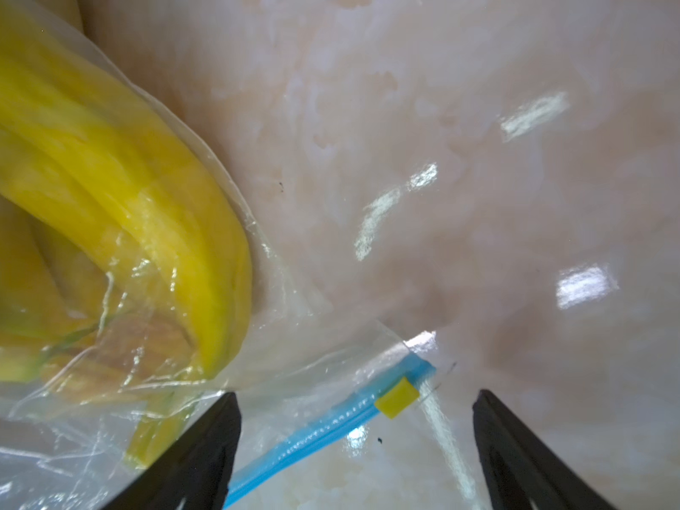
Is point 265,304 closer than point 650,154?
No

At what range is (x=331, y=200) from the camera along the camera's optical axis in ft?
0.378

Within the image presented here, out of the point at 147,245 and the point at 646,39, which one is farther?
the point at 147,245

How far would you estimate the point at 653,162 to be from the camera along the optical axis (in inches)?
2.96

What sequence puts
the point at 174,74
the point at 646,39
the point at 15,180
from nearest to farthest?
the point at 646,39, the point at 15,180, the point at 174,74

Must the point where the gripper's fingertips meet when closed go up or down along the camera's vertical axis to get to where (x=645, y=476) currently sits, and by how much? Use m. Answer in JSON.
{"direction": "down", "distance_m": 0.024}

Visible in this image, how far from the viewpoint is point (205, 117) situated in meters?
0.128

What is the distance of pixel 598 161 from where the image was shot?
8.0 cm

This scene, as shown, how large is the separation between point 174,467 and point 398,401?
86 mm

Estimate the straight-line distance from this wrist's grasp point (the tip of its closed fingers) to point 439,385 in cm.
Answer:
4.2

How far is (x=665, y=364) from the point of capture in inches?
3.37

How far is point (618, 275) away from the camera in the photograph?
8.5cm

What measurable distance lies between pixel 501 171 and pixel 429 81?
36mm

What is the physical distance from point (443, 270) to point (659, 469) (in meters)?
0.094

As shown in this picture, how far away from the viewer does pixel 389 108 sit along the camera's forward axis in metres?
0.098

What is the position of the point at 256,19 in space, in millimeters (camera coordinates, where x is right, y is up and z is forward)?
(-32, 85, 108)

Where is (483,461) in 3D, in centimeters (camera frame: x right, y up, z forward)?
(4.5, -6.0, 8.9)

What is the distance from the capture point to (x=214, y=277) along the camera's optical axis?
11.3 cm

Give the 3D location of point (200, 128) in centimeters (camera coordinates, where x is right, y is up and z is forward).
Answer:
(-6.3, 5.4, 13.1)

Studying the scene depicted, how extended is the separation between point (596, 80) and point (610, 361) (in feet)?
0.271

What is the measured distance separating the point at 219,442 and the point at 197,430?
11 mm

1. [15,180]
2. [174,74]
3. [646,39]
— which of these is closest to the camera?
[646,39]

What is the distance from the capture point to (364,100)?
101mm

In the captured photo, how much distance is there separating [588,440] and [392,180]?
0.113 metres

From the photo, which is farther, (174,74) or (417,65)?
(174,74)

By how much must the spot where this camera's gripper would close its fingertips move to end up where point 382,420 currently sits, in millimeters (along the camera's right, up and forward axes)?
(15, -24, 37)

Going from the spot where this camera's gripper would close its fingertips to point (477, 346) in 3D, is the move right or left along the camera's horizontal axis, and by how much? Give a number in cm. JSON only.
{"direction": "right", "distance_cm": 4.7}
